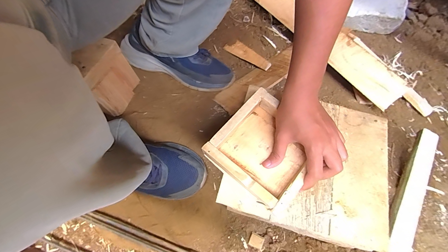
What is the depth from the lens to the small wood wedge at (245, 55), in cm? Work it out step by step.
Edges: (226, 44), (268, 68)
Actual size across the view: about 14.0 cm
Apparent size = sqrt((268 - 226)^2 + (68 - 44)^2) = 48 px
Focal length: about 210 px
Depth = focal length * actual size / apparent size = 210 * 14.0 / 48 = 61.2 cm
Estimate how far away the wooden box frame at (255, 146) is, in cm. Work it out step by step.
Edges: (231, 117), (302, 186)
Actual size across the view: about 16.2 cm
Apparent size = sqrt((302 - 231)^2 + (186 - 117)^2) = 99 px
Depth = focal length * actual size / apparent size = 210 * 16.2 / 99 = 34.4 cm
